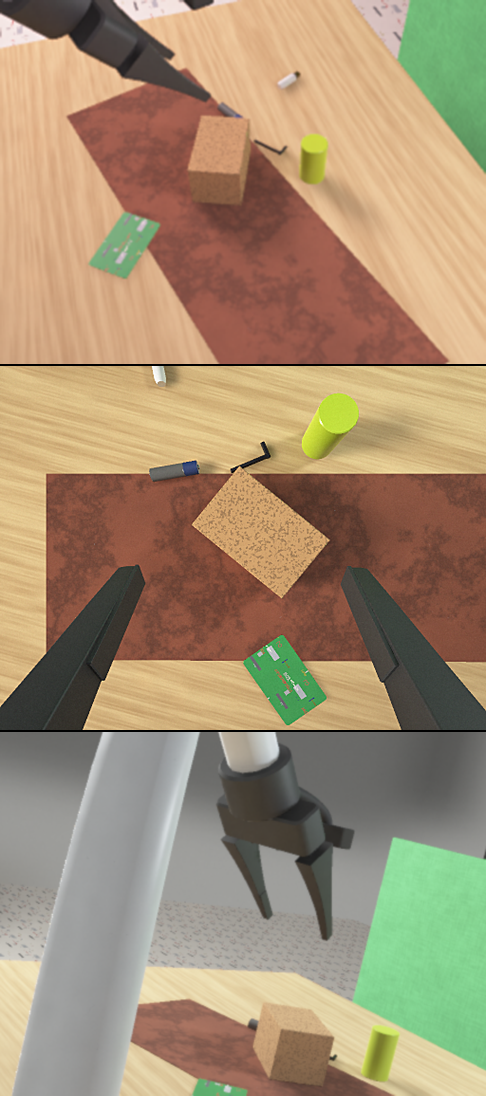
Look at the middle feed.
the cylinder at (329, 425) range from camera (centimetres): 21
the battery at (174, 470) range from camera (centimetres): 25
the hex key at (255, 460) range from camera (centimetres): 26
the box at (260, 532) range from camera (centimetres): 21
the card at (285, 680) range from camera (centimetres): 27
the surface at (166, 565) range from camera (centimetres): 27
